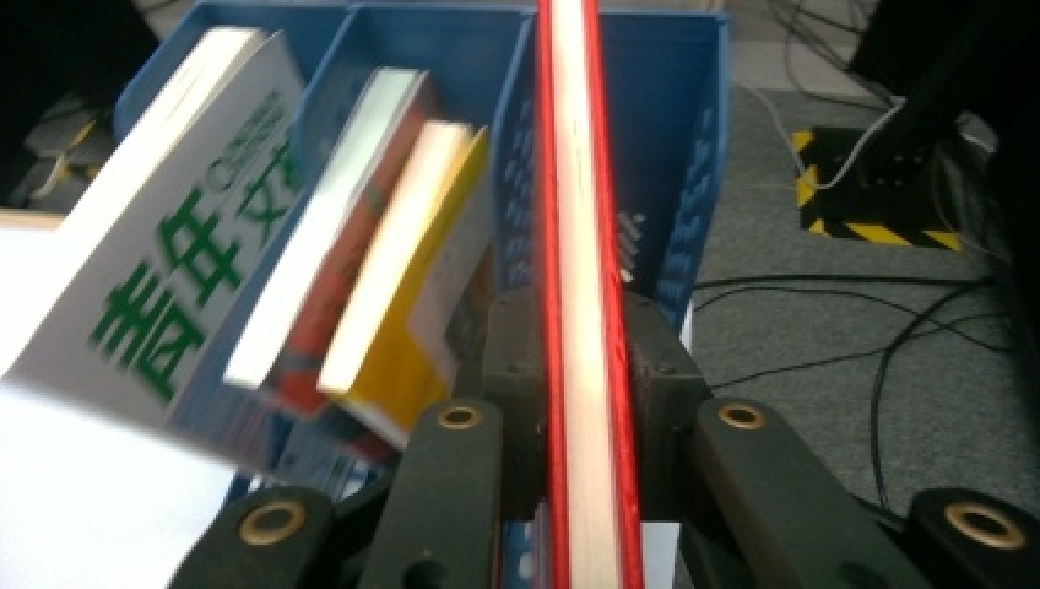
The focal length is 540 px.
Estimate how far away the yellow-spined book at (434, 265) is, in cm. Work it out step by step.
True size ≈ 15.5 cm
Edges: (370, 424), (486, 138)
Apparent size = √((486 - 370)² + (424 - 138)²) = 309 px
Distance from the camera = focal length × true size / apparent size = 540 × 15.5 / 309 = 27.1 cm
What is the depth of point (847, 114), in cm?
141.0
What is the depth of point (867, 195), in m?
1.272
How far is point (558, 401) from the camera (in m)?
0.076
